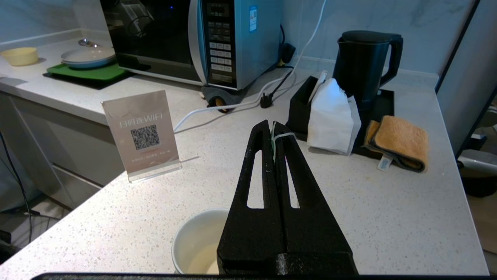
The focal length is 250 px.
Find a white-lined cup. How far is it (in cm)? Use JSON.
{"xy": [190, 237], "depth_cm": 28.5}
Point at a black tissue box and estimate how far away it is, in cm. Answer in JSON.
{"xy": [299, 112], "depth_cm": 53.9}
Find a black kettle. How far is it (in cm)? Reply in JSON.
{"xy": [363, 66], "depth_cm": 61.7}
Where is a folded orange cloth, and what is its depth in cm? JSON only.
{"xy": [400, 142], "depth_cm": 51.7}
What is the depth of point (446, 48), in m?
0.752
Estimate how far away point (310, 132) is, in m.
0.524
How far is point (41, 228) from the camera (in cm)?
110.2
